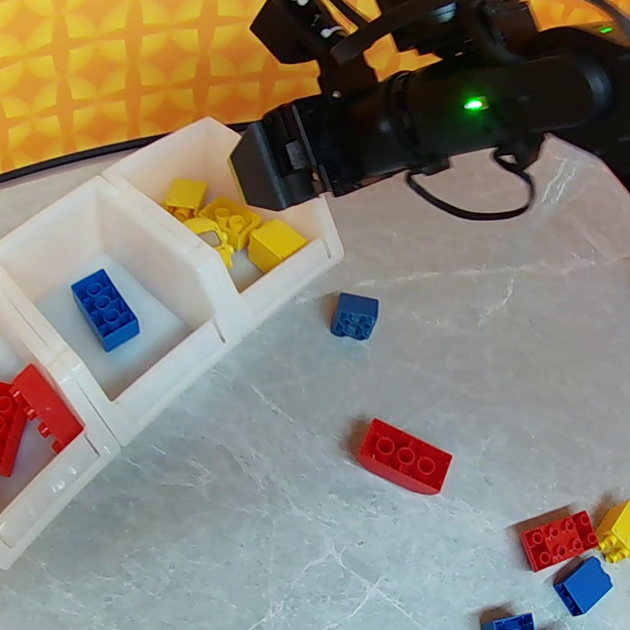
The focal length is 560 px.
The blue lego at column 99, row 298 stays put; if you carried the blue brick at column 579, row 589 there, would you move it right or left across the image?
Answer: left
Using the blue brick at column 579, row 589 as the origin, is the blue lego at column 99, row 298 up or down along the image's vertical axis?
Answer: up
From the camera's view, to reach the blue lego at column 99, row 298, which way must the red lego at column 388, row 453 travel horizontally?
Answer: left
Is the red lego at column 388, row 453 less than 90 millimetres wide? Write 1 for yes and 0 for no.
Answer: 1
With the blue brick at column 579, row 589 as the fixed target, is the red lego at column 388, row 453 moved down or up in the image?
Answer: down
